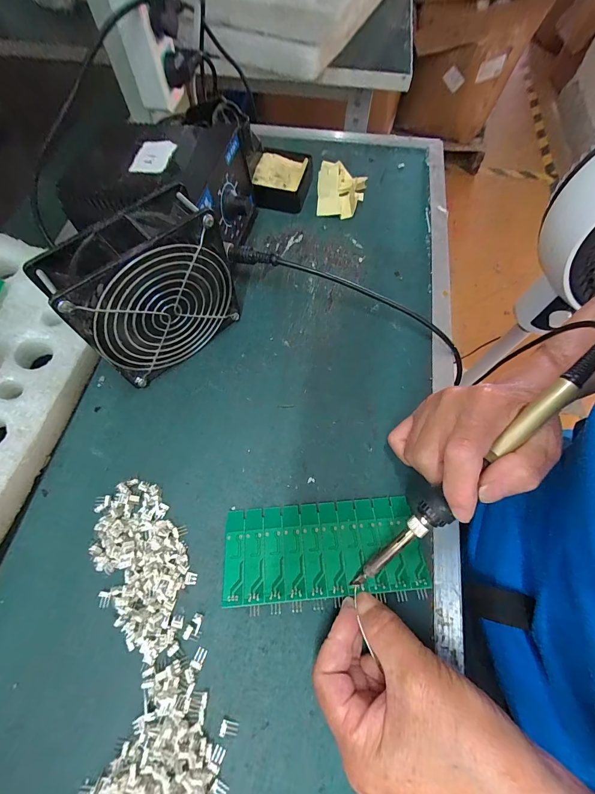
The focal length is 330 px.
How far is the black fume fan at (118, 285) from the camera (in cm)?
26.4
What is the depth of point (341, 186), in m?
0.379
